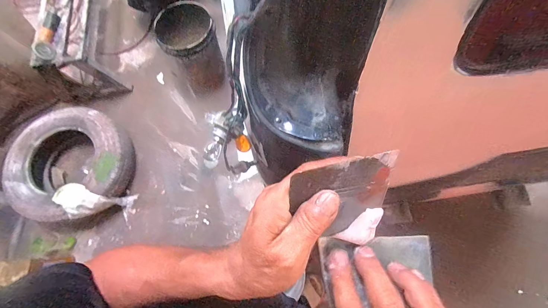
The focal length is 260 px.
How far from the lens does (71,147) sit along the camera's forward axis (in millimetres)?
1551

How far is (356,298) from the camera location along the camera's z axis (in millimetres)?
212

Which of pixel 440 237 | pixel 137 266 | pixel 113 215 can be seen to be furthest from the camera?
pixel 113 215

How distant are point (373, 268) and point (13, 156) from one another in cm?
185.6

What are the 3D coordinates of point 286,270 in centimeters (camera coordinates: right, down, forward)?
(0.9, 8.6, 19.4)

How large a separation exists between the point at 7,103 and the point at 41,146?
0.399m

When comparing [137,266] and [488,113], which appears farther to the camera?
[488,113]

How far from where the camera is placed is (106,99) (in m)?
1.653

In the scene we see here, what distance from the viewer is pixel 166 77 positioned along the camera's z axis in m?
1.766

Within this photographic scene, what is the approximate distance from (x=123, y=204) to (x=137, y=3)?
4.359 feet

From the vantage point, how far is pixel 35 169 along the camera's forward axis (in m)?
1.496

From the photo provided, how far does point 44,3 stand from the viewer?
66.47 inches

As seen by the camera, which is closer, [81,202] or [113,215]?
[81,202]

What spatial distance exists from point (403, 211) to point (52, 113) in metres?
1.766

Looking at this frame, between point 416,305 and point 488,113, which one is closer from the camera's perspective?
point 416,305

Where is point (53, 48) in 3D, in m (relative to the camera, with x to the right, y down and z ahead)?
(-1.256, -0.598, 1.491)

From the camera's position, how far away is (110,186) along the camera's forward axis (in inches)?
52.49

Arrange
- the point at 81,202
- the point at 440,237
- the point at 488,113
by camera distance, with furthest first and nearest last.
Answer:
1. the point at 81,202
2. the point at 440,237
3. the point at 488,113

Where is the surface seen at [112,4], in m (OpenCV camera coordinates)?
(-1.302, -1.208, 2.120)

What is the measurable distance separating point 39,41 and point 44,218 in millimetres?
971

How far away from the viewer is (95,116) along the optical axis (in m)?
1.434

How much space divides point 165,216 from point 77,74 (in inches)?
48.44

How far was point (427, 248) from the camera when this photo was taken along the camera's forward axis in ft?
0.869
